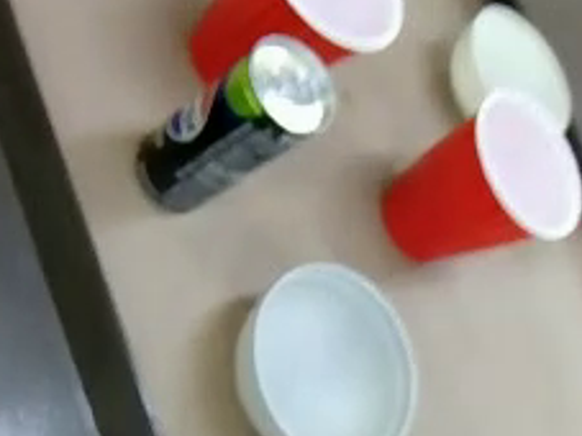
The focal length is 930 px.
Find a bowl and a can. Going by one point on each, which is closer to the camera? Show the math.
Bowl: pixel (324, 350), depth ~ 51.6 cm
Can: pixel (273, 98), depth ~ 42.7 cm
Depths: 42.7 < 51.6
Closer: can
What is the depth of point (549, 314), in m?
0.696
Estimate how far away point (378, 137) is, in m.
0.636
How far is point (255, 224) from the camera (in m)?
0.551
